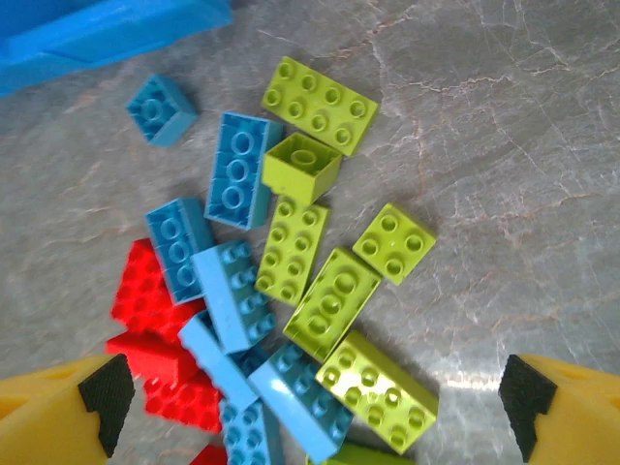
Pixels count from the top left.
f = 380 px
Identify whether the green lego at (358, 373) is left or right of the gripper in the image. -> right
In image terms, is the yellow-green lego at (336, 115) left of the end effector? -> no
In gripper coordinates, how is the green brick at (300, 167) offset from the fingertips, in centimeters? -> 1 centimetre left; 1 centimetre up; 13 centimetres forward
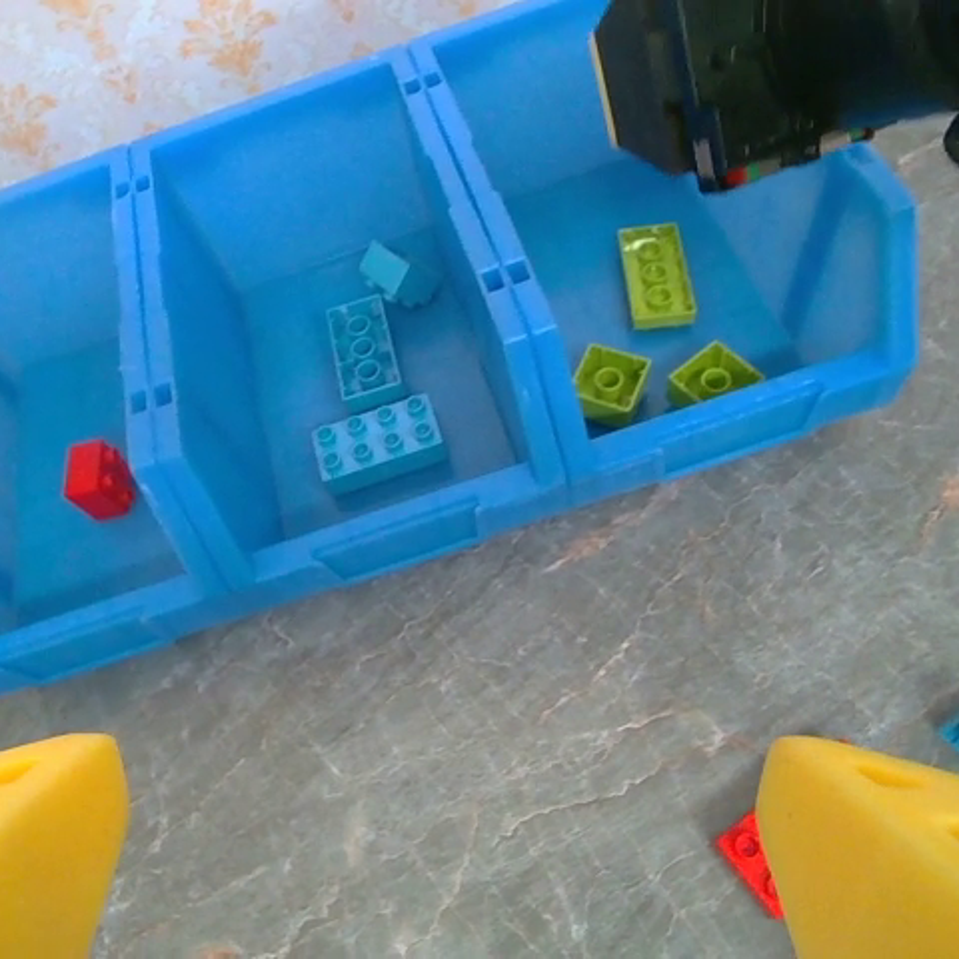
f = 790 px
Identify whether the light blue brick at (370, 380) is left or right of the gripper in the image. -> left
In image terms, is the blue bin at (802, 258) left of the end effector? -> no
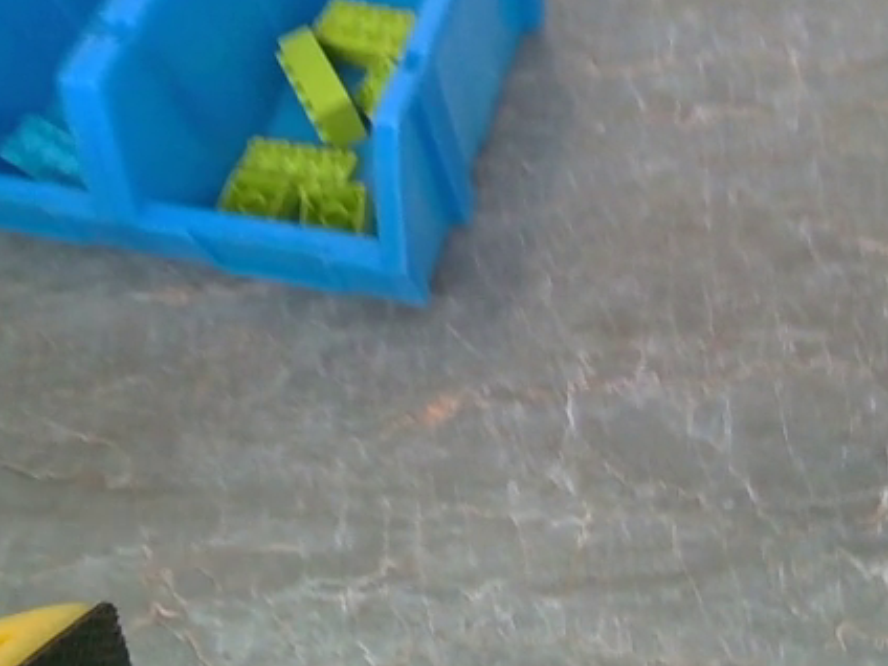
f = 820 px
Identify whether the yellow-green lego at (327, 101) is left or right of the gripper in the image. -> left
